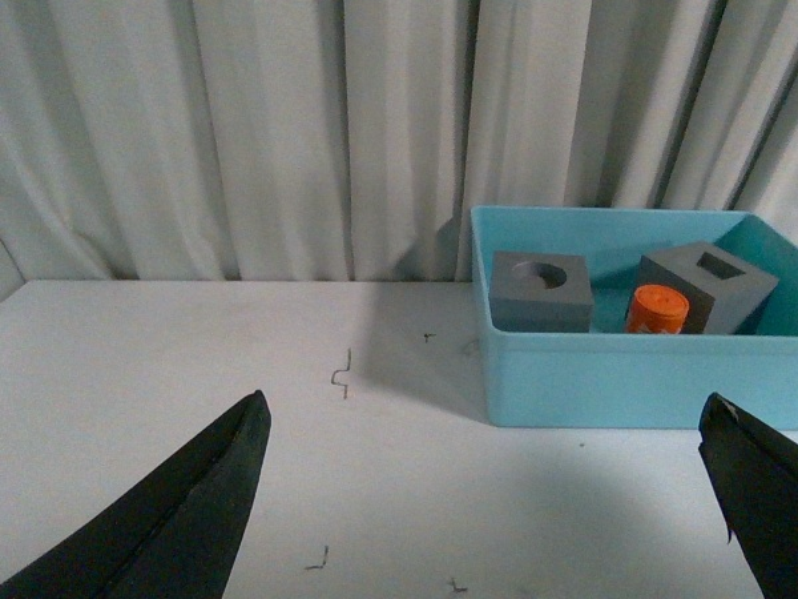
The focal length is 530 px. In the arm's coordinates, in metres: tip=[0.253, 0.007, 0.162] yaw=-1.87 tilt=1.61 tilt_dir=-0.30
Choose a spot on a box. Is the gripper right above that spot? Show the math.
Box: at (625, 380)
Going straight down, the gripper lands: below the image
Offset right in the image ≈ 0.151 m
Offset up in the image ≈ 0.246 m
Image right, in the arm's axes = (cos(yaw), sin(yaw)) = (cos(-1.87), sin(-1.87)) = (-0.295, -0.956)
Image up, in the arm's axes = (-sin(yaw), cos(yaw)) = (0.956, -0.295)
Move = offset right * image right + offset up * image up = 0.151 * (-0.295, -0.956) + 0.246 * (0.956, -0.295) = (0.191, -0.217) m
Target = tip + move = (0.253, 0.007) + (0.191, -0.217) = (0.444, -0.210) m
Length of the move = sqrt(0.191^2 + (-0.217)^2) = 0.289 m
Lined up (within 0.02 m)? 0.289 >= 0.02, so no
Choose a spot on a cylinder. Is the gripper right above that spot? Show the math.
Cylinder: at (655, 309)
Going straight down, the gripper lands: below the image
Offset right in the image ≈ 0.194 m
Offset up in the image ≈ 0.311 m
Image right, in the arm's axes = (cos(yaw), sin(yaw)) = (cos(-1.87), sin(-1.87)) = (-0.295, -0.956)
Image up, in the arm's axes = (-sin(yaw), cos(yaw)) = (0.956, -0.295)
Move = offset right * image right + offset up * image up = 0.194 * (-0.295, -0.956) + 0.311 * (0.956, -0.295) = (0.240, -0.277) m
Target = tip + move = (0.253, 0.007) + (0.240, -0.277) = (0.493, -0.270) m
Length of the move = sqrt(0.240^2 + (-0.277)^2) = 0.367 m
Lined up (within 0.02 m)? 0.367 >= 0.02, so no
